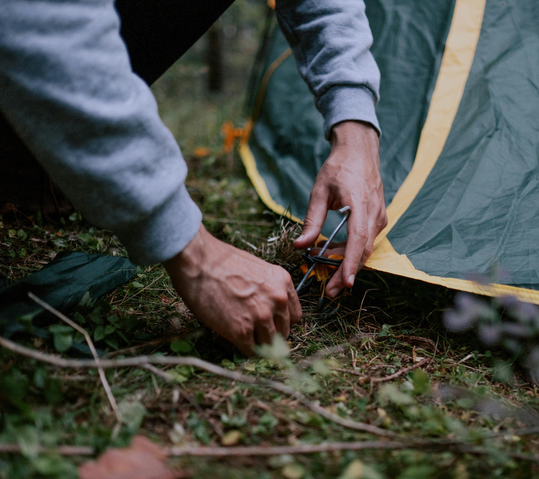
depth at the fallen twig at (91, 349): 0.546 m
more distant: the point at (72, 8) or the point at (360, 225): the point at (360, 225)
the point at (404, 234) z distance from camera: 0.813 m
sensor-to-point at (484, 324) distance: 0.692 m
